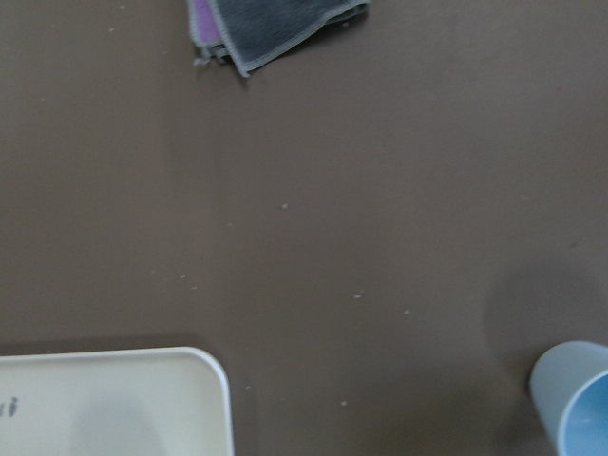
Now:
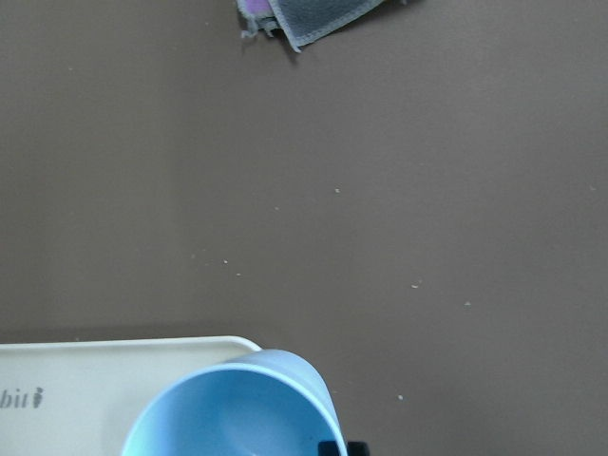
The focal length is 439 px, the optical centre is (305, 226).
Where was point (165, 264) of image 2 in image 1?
[128, 279]
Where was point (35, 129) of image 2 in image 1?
[12, 154]
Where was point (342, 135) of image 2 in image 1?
[290, 153]
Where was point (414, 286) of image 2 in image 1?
[360, 298]
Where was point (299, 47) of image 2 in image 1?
[248, 72]
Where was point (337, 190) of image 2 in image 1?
[286, 206]
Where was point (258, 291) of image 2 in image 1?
[214, 304]
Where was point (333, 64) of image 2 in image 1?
[281, 86]
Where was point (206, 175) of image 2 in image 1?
[165, 194]
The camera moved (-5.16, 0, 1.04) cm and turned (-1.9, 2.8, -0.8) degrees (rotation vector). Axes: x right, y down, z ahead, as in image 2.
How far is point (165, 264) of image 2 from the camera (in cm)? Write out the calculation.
Match in image 1: (128, 279)
Lens distortion: small
Without the rotation = (128, 279) rotated by (1.9, -2.8, 0.8) degrees = (103, 263)
Parallax in x = 103 − 165 = -62 px
Pixels from centre = 103 − 305 = -202 px
Depth = (focal length × move right − pixels from centre × move ahead) ÷ parallax = (439 × (-5.16) − (-202) × 1.04) ÷ (-62) = (-2265.24 − (-210.08)) ÷ (-62) = -2055.16 ÷ (-62) = 33.1 cm
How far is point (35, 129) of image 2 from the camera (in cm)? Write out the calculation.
Match in image 1: (12, 154)
Lens distortion: small
Without the rotation = (12, 154) rotated by (1.9, -2.8, 0.8) degrees = (-21, 132)
Parallax in x = -21 − 35 = -56 px
Pixels from centre = -21 − 305 = -326 px
Depth = (focal length × move right − pixels from centre × move ahead) ÷ parallax = (439 × (-5.16) − (-326) × 1.04) ÷ (-56) = (-2265.24 − (-339.04)) ÷ (-56) = -1926.2 ÷ (-56) = 34.4 cm
